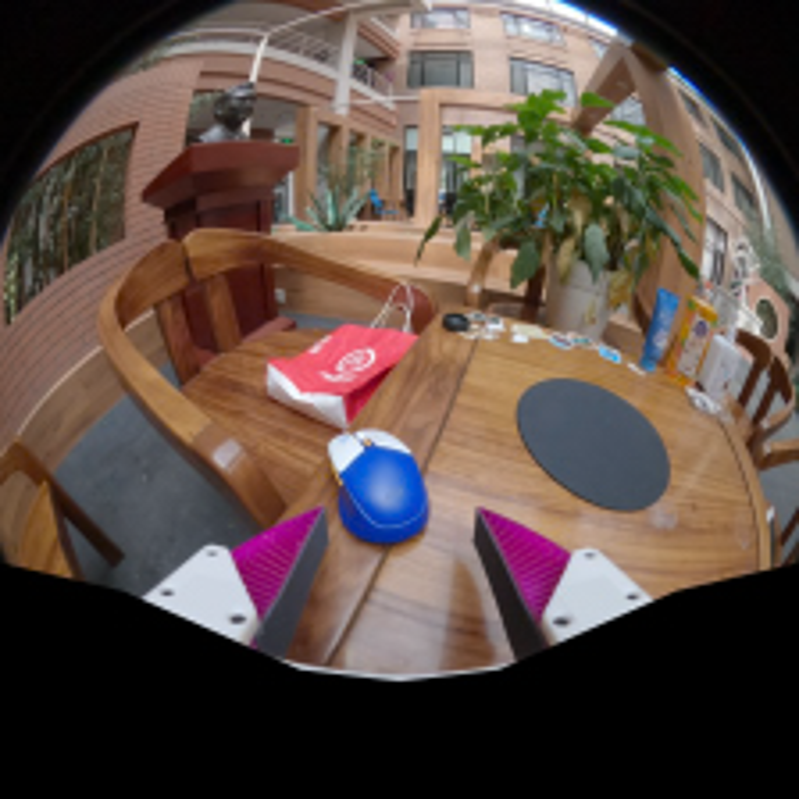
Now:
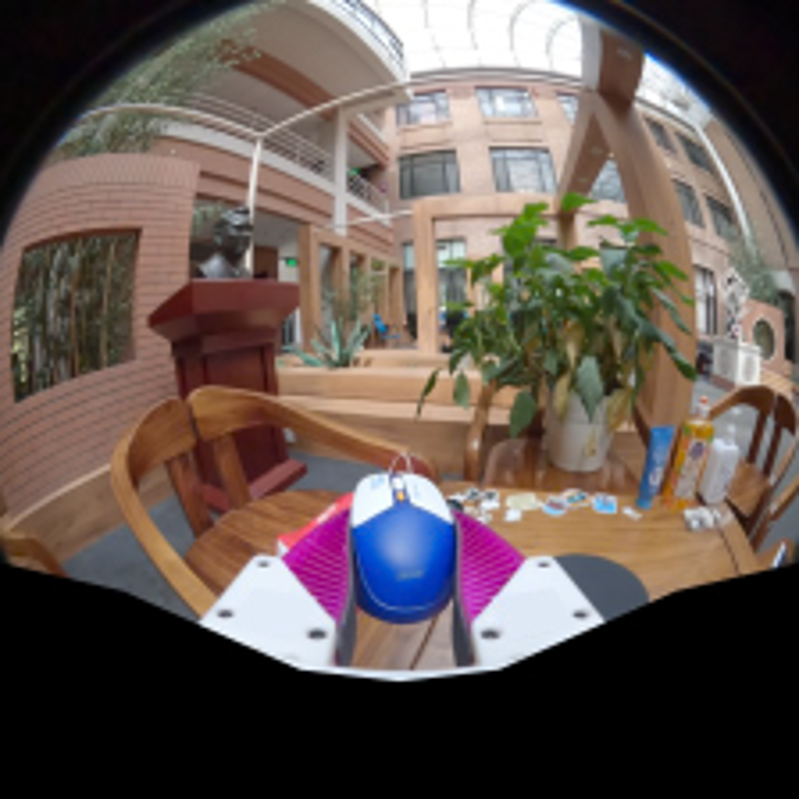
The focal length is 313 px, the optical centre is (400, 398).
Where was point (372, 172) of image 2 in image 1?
[380, 64]
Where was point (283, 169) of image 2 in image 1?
[286, 60]
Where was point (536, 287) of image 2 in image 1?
[547, 156]
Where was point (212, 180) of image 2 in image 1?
[211, 77]
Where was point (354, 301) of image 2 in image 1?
[351, 175]
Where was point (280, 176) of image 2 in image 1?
[282, 66]
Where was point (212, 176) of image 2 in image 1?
[212, 74]
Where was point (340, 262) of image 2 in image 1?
[339, 139]
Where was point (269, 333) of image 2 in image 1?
[265, 191]
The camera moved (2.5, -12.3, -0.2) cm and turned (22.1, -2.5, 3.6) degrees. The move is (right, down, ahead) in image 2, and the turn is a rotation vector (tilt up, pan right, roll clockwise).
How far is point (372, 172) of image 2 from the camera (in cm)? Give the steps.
Match in image 1: (380, 64)
Lens distortion: too large to triangulate
Depth by eye ≈ 739.1 cm
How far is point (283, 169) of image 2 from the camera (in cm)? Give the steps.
Match in image 1: (286, 60)
Lens distortion: too large to triangulate
Depth by eye ≈ 439.6 cm
